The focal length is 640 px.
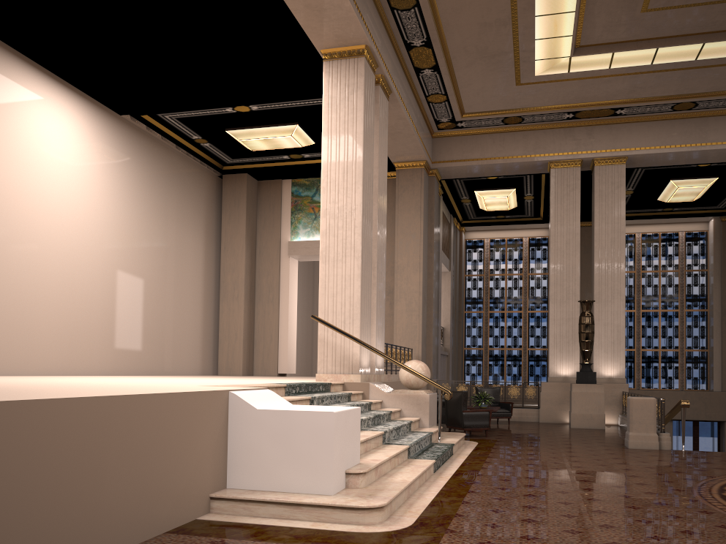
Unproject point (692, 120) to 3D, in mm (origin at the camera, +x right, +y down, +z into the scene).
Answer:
(7589, -3462, 15366)

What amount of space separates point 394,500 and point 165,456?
6.11ft

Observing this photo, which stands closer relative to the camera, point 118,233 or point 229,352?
point 118,233

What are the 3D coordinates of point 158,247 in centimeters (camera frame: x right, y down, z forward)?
(-467, -55, 1488)

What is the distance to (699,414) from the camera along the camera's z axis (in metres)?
20.1

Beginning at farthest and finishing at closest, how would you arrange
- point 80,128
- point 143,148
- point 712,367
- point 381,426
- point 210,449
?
point 712,367 → point 143,148 → point 80,128 → point 381,426 → point 210,449

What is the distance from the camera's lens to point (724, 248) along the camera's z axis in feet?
69.1

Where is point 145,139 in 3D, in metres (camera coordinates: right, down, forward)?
(-4.79, -2.89, 14.63)

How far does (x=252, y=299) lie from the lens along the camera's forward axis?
17543 millimetres

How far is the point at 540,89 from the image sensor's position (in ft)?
47.6

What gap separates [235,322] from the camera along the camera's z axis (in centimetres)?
1698

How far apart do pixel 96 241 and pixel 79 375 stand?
104 inches

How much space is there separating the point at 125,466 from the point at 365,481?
217 centimetres

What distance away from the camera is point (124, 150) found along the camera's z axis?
546 inches

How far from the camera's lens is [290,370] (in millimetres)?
17435

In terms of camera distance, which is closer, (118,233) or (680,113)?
(118,233)

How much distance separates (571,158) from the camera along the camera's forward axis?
52.3 ft

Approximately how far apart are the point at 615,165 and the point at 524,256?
25.3 feet

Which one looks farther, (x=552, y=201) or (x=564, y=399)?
(x=552, y=201)

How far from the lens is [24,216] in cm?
1104

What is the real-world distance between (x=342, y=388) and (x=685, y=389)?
15877mm

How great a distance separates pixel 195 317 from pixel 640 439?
10.8 m

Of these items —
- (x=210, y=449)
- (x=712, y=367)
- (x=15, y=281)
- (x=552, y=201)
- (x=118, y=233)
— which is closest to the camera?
(x=210, y=449)
